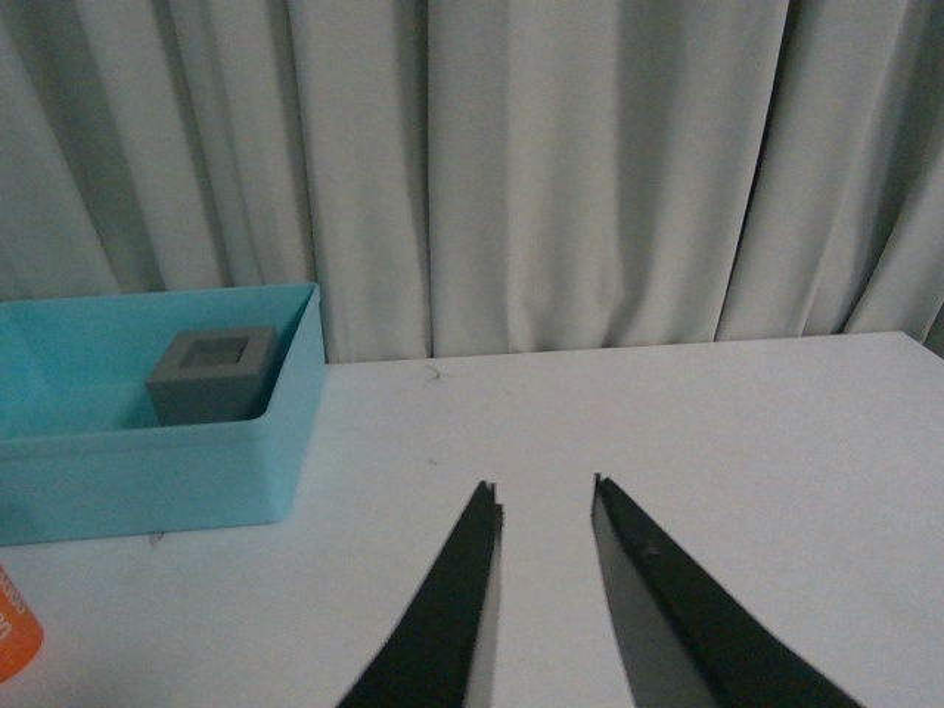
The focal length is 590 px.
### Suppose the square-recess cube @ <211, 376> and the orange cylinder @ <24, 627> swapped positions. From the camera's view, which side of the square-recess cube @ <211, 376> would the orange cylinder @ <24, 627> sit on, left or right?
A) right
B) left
A

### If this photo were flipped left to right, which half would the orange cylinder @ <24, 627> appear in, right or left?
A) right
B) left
A

